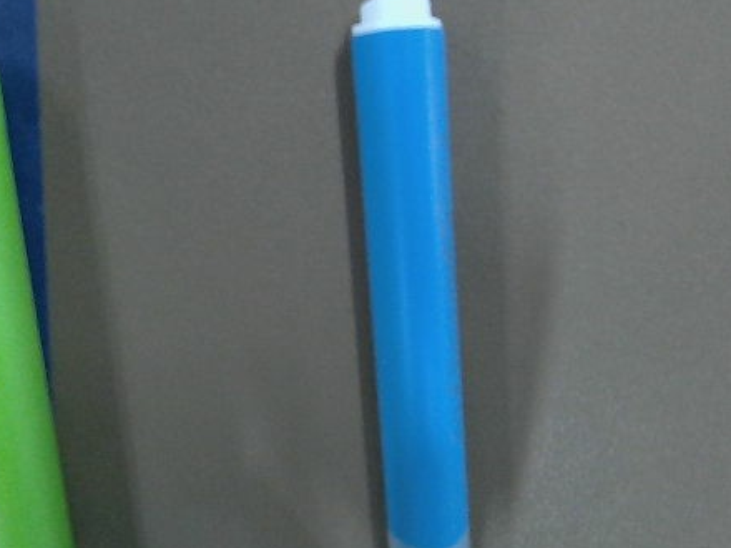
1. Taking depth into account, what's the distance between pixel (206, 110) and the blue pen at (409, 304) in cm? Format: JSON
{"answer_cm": 5.0}
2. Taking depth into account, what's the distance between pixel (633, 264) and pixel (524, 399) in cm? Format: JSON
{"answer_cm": 3.4}
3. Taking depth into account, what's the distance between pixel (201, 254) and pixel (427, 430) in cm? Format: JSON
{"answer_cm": 5.2}
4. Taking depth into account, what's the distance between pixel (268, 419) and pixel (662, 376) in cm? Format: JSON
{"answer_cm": 7.8}
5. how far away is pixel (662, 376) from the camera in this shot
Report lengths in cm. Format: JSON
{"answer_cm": 15.5}
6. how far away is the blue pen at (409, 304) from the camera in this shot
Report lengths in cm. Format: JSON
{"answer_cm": 13.2}
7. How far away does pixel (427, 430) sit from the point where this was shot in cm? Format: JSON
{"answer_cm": 13.7}
